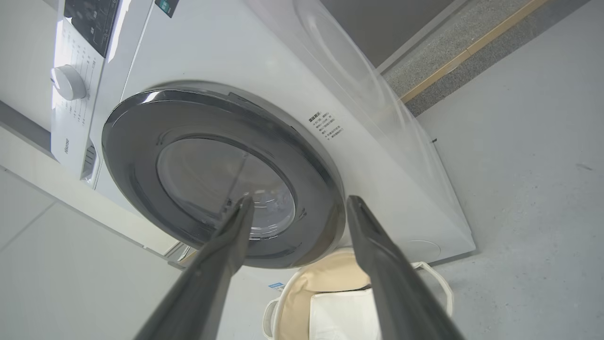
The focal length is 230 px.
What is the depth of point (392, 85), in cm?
103.5
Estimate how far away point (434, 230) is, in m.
0.457
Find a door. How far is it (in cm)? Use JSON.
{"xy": [320, 189], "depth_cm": 37.2}
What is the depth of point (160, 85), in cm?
34.9
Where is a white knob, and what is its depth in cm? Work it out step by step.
Location: (66, 82)
Endpoints: (63, 65), (73, 99)
Size in pixels = sqrt((73 - 63)^2 + (99 - 65)^2) = 35 px
Actual size ≈ 5.4 cm
Depth = focal length * actual size / size in pixels = 230 * 5.4 / 35 = 35.5 cm
